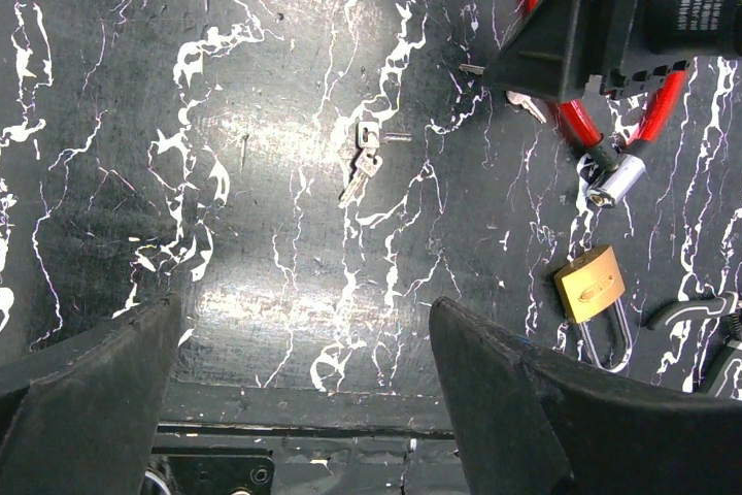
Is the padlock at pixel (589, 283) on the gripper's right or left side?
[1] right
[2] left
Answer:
1
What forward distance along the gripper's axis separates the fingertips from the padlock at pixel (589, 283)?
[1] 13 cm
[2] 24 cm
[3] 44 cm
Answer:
1
